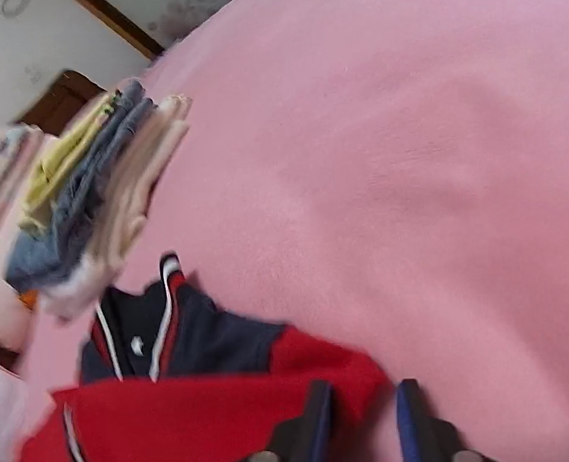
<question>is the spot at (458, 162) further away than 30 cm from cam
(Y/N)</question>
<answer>N</answer>
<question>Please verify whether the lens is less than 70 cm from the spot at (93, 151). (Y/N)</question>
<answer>Y</answer>
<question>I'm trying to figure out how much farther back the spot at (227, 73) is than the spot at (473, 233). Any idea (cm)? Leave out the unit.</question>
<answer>36.6</answer>
